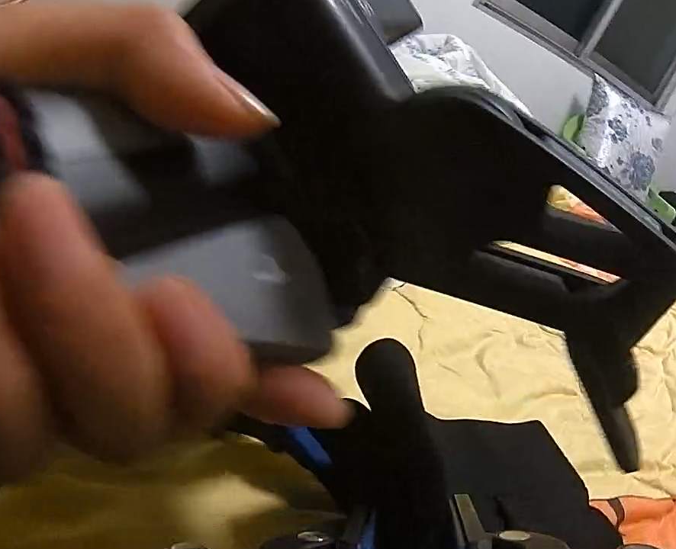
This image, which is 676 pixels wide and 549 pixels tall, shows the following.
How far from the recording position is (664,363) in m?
0.477

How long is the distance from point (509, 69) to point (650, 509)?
2.224m

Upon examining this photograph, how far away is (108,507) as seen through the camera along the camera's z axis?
159 millimetres

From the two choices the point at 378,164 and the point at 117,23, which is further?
the point at 378,164

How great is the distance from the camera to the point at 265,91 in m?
0.136

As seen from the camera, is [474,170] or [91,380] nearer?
[91,380]

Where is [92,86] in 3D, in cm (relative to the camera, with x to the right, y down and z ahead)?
(-5.0, -4.0, 10.5)

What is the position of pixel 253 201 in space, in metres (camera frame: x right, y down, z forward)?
(-0.020, -0.017, 0.131)

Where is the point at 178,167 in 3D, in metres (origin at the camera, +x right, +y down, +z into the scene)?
(-0.034, -0.024, 0.118)

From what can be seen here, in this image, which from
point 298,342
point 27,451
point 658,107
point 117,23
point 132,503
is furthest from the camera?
point 658,107

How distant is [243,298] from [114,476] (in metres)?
0.099

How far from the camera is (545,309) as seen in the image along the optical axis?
0.441ft

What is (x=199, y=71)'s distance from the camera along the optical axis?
103 mm

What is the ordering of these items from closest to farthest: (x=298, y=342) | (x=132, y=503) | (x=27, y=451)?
1. (x=27, y=451)
2. (x=298, y=342)
3. (x=132, y=503)

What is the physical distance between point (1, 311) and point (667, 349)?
592mm

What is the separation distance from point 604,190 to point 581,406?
259 millimetres

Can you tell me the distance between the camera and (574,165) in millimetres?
119

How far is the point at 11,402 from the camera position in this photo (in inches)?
2.94

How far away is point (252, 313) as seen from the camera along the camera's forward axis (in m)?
0.116

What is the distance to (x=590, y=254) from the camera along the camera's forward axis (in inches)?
4.91

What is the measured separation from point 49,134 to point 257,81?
0.182ft

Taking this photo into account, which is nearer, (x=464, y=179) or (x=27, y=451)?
(x=27, y=451)

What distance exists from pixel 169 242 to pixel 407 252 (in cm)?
6.0
